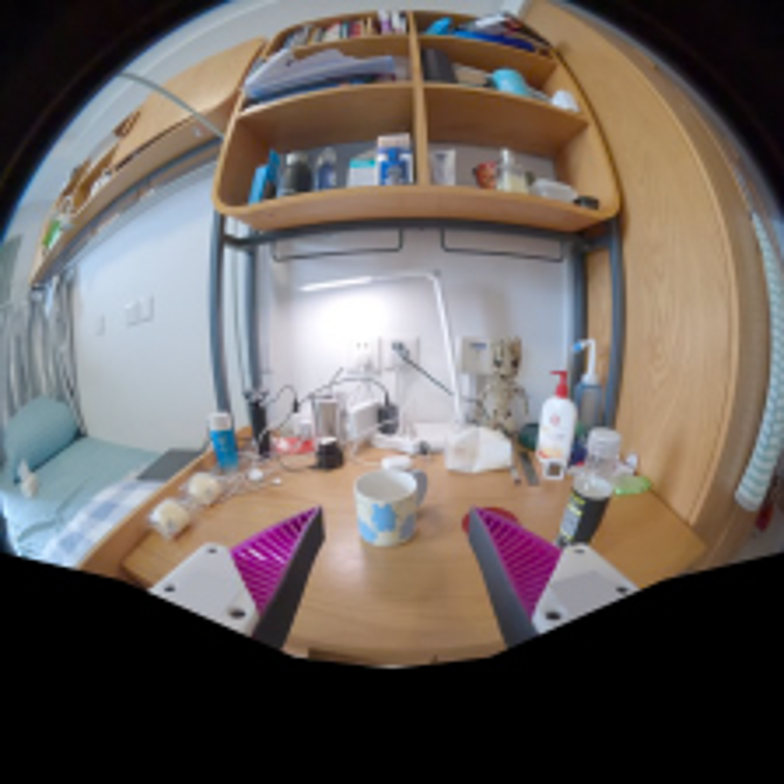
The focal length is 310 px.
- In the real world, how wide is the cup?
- around 7.6 cm
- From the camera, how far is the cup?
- around 35.6 cm
